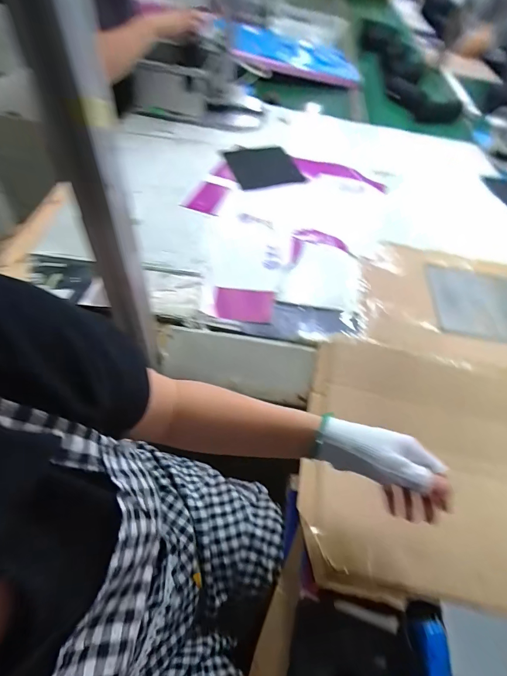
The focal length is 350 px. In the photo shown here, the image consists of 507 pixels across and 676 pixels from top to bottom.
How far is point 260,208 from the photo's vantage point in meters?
0.878

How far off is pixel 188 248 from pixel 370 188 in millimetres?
611

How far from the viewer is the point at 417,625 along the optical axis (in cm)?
25.2

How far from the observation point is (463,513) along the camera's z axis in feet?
1.605

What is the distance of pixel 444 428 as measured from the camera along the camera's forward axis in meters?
0.550

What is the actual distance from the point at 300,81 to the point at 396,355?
1.464 m

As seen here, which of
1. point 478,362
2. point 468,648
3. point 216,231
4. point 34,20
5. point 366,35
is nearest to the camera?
point 34,20

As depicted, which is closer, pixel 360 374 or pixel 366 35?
pixel 360 374

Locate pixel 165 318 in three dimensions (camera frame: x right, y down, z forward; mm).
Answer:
(-167, -37, 666)

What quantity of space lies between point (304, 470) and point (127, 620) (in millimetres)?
275

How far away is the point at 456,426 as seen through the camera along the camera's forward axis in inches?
21.71

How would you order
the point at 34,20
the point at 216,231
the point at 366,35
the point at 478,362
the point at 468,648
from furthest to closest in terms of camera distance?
the point at 366,35
the point at 216,231
the point at 478,362
the point at 468,648
the point at 34,20

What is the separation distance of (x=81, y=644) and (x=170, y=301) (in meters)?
0.539

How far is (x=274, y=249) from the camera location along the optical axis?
801mm

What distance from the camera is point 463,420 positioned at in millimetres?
554

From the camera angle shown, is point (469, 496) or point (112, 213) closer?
point (112, 213)

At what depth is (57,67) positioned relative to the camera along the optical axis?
248mm

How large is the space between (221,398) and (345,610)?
0.905 feet

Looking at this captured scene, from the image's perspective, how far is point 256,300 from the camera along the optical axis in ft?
2.321

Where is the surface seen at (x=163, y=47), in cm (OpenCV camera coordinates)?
(-28.7, -92.3, 110.8)

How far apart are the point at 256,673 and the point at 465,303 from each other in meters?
0.721

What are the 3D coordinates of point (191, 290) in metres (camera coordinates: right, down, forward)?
(-0.126, -0.096, 0.707)

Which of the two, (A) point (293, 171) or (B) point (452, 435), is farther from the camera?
(A) point (293, 171)
